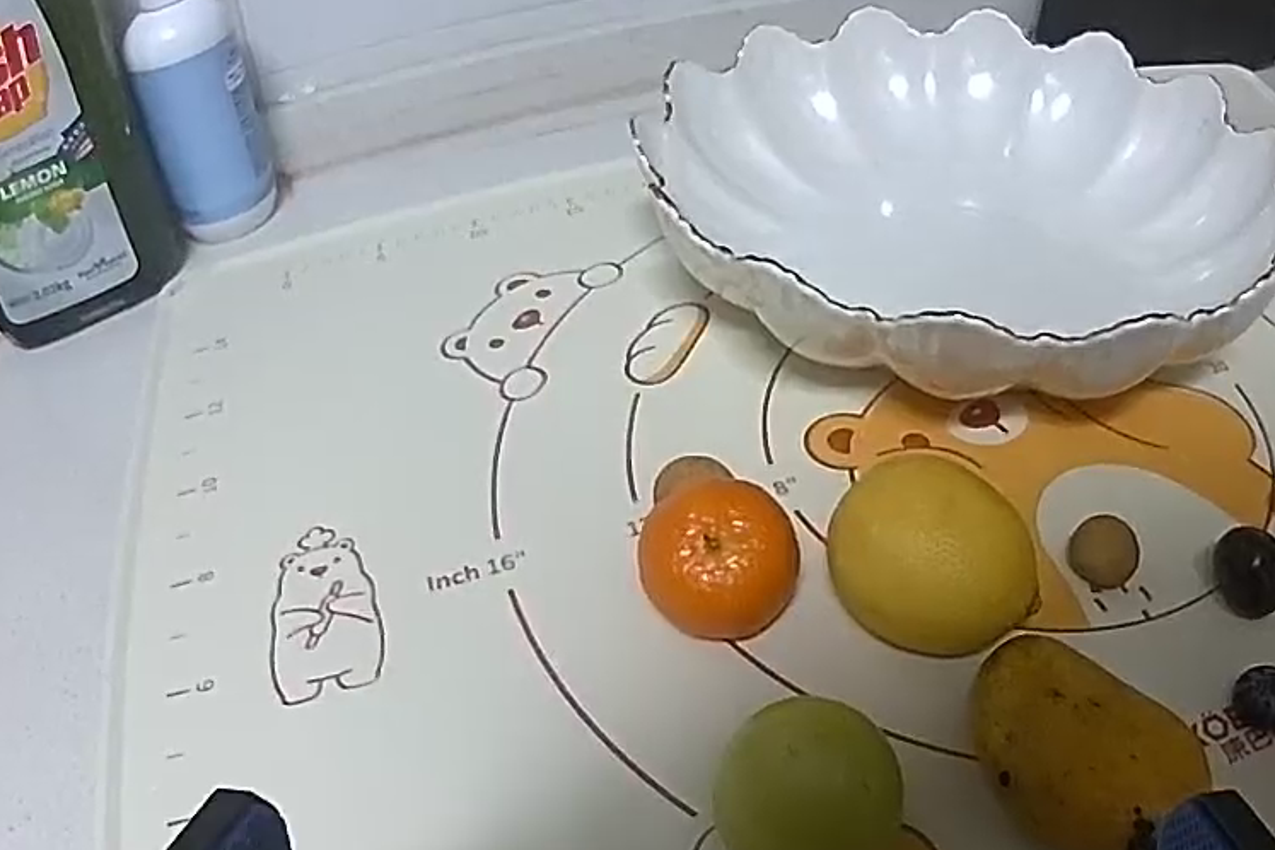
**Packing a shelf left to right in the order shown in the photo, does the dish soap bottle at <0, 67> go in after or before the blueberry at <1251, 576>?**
Before.

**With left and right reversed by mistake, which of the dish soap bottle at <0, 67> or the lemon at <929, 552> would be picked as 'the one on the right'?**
The dish soap bottle.

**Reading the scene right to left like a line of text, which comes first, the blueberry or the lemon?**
The blueberry.

